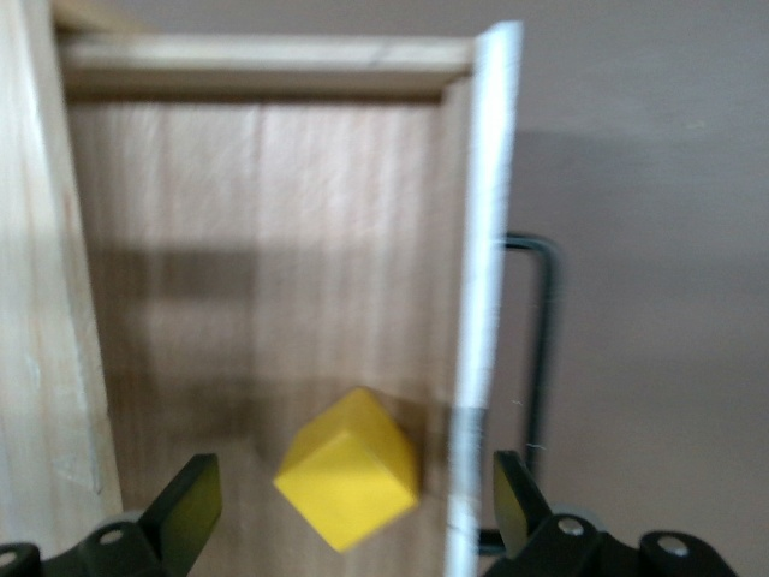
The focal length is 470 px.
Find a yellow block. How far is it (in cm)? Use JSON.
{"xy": [349, 474], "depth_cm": 21.6}
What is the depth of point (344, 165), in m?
0.236
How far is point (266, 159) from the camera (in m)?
0.238
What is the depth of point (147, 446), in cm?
27.7
